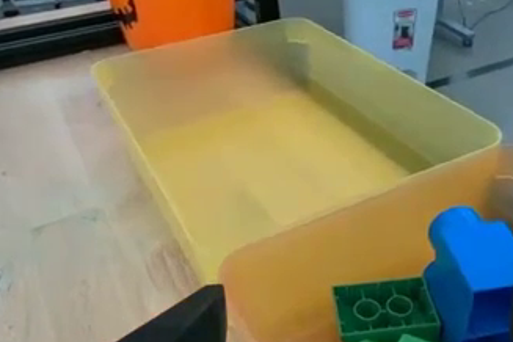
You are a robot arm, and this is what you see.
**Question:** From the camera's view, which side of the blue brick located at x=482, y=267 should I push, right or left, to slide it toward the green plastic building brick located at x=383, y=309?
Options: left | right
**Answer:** right

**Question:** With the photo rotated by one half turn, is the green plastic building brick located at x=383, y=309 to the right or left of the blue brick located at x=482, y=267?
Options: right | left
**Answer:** right

